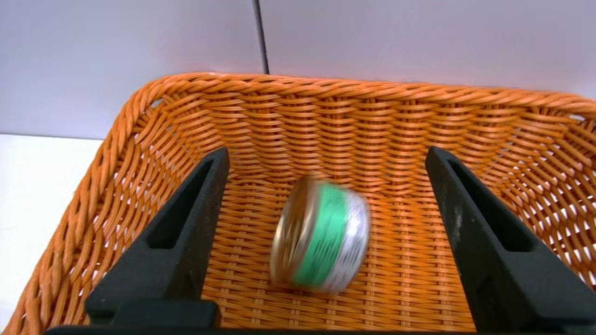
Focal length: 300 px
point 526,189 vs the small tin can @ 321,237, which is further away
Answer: Point 526,189 is deeper.
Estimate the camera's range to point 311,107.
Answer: It's about 8.0 inches away.
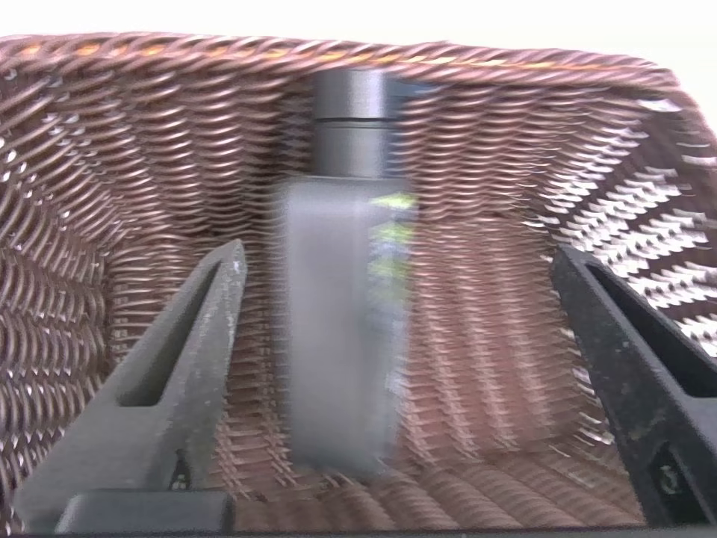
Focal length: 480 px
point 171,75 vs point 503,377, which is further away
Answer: Point 503,377 is deeper.
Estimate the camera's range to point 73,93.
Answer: It's about 6.8 inches away.
